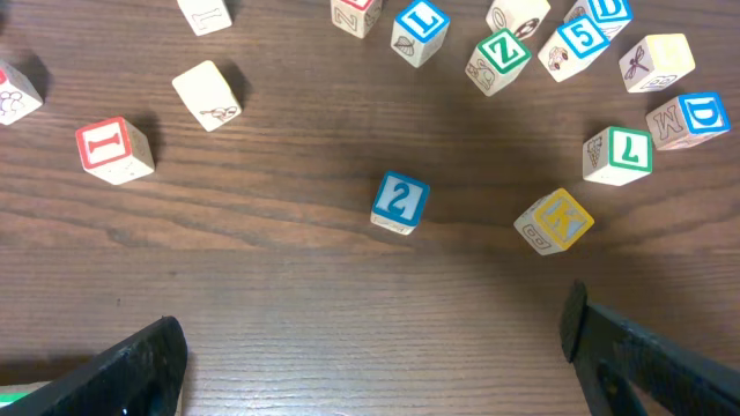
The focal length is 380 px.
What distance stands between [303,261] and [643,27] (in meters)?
0.34

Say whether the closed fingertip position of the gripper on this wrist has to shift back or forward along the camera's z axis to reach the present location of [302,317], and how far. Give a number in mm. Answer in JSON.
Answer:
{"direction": "forward", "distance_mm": 151}

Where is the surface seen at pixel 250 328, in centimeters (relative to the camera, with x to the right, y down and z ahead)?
(-7.5, 8.0, 24.3)

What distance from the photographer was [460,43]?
301 millimetres

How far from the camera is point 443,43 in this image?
0.30 metres

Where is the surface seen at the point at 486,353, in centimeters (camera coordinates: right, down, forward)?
(7.8, 9.6, 24.5)

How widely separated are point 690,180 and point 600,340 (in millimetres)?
283

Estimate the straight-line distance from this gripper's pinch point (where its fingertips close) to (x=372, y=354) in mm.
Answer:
159

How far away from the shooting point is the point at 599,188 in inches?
10.85

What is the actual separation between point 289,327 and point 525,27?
0.28 m

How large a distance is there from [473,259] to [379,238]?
0.217 ft

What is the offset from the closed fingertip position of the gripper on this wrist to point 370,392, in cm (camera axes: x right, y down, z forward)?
(0.3, 8.3, 14.2)

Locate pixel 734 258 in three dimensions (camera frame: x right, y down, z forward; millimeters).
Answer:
(264, 37, 266)

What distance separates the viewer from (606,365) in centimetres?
7.9

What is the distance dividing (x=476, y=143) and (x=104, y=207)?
269mm

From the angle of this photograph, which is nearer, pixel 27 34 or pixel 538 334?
pixel 538 334

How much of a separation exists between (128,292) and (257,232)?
0.299 ft

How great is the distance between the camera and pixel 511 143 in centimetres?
28.1

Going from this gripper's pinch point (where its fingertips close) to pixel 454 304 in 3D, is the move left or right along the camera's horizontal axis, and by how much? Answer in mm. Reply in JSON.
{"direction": "right", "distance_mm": 60}

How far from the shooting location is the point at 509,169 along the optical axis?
10.87 inches

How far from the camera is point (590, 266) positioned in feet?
0.86

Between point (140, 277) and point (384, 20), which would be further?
point (384, 20)

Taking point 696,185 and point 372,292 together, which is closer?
point 372,292

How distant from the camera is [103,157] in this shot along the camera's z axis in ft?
0.77

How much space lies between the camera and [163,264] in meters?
0.25
